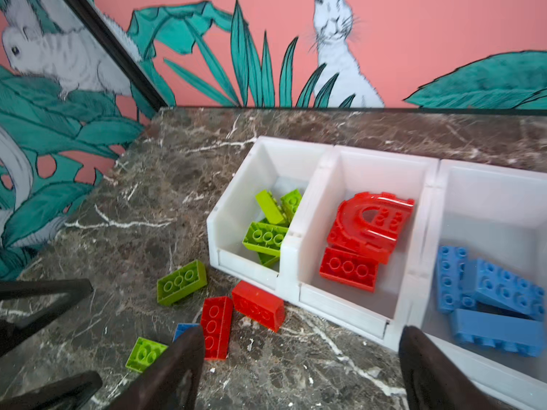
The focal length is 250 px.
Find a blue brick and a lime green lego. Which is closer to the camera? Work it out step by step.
Blue brick: pixel (512, 334), depth ≈ 20.5 cm
Lime green lego: pixel (186, 279), depth ≈ 33.7 cm
Compare the depths: 20.5 < 33.7
Closer: blue brick
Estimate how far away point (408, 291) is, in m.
0.202
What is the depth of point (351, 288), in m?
0.290
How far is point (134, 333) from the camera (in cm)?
34.0
